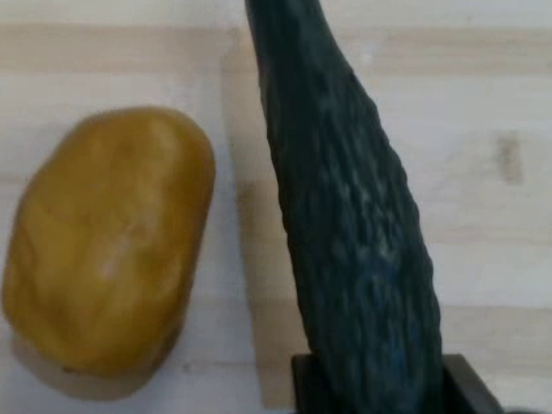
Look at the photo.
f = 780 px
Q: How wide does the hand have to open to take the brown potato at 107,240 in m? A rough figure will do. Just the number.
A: 0.06
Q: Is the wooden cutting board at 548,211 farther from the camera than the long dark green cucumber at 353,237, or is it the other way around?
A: wooden cutting board
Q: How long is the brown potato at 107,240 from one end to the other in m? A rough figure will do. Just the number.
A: 0.09
